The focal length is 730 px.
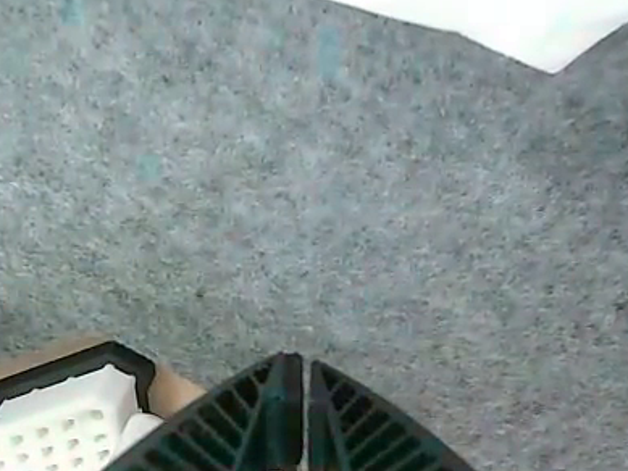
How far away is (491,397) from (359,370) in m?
0.04

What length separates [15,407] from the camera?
24.4cm

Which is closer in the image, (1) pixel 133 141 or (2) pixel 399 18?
(2) pixel 399 18

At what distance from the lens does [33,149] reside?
7.76 inches

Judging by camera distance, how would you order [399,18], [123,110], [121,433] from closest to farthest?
1. [399,18]
2. [123,110]
3. [121,433]

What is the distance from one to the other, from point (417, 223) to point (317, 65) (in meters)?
0.05

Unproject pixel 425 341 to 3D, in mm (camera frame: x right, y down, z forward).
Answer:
(33, 31, 211)

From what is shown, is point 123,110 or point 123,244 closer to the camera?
point 123,110

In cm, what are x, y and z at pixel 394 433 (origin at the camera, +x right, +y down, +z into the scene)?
(1.2, 3.0, 11.0)

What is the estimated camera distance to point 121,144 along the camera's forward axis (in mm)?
192

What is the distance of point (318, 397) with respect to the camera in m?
0.12

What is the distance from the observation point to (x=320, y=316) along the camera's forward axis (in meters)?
0.21

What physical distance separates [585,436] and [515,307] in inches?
2.22

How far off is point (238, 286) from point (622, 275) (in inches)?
4.17

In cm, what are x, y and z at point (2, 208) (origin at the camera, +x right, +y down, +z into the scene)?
(-8.7, -0.7, 21.0)

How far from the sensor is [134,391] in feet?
0.78

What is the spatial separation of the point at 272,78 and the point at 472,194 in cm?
5.7

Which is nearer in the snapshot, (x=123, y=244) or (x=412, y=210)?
(x=412, y=210)

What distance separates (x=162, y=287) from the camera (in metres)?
0.22

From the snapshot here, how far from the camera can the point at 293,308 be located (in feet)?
0.70

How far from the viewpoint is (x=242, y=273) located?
0.21 metres

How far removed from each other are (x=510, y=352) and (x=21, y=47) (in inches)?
6.00

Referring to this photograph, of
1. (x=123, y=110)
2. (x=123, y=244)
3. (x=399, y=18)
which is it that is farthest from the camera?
(x=123, y=244)
